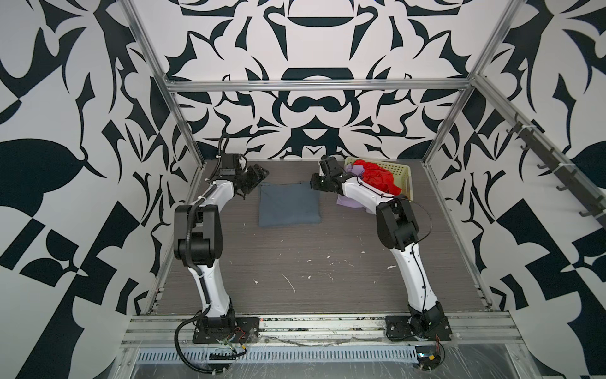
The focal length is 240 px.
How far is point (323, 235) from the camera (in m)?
0.973
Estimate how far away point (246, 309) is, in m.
0.797
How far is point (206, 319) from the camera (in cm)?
63.6
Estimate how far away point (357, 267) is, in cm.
88.6
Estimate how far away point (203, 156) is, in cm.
126.8
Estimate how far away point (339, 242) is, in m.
0.958
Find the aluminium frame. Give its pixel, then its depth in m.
(156, 329), 0.769 m
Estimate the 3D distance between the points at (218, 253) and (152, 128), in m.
0.625
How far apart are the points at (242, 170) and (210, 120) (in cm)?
38.1
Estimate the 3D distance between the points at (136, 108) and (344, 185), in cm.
75.2
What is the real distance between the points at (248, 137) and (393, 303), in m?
0.944
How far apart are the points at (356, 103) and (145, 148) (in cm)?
84.9
